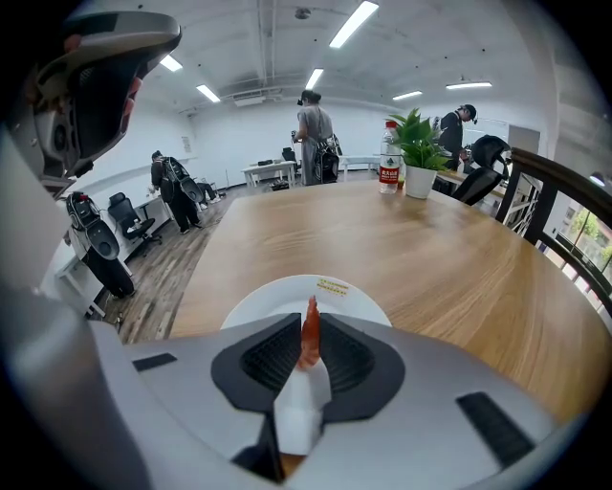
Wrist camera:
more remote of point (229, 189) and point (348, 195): point (229, 189)
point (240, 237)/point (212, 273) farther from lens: point (240, 237)
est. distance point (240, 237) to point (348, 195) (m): 0.369
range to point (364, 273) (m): 0.196
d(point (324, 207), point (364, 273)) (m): 0.256
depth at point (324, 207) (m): 0.404
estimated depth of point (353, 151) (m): 5.155
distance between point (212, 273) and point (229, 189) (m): 5.932
